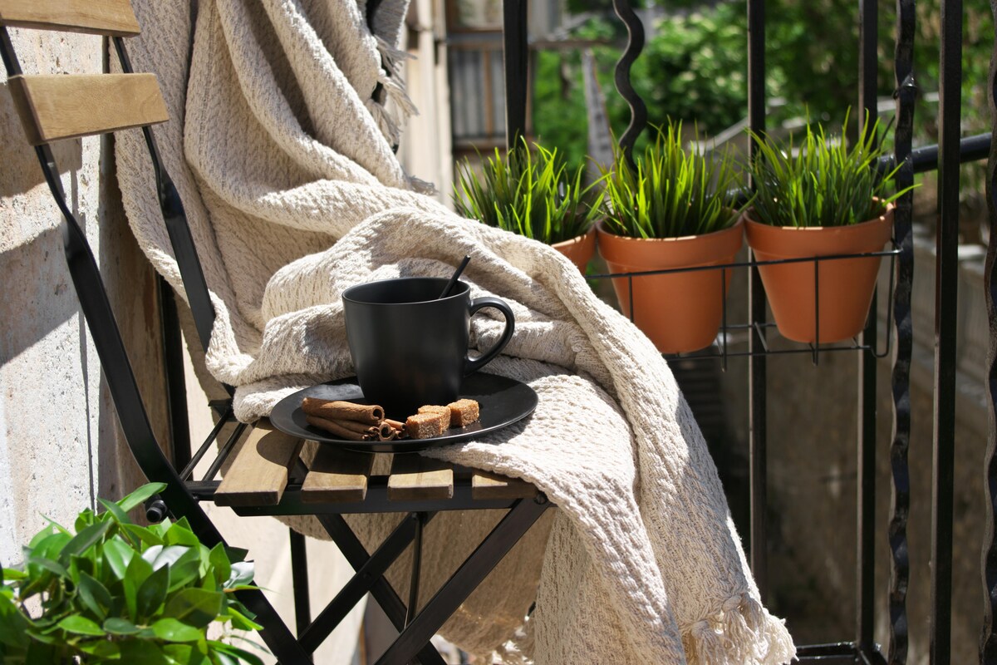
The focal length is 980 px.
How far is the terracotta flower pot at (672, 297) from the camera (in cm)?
145.1
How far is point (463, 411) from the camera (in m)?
0.965
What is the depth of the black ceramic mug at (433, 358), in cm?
99.5
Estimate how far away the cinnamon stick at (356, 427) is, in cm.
94.1
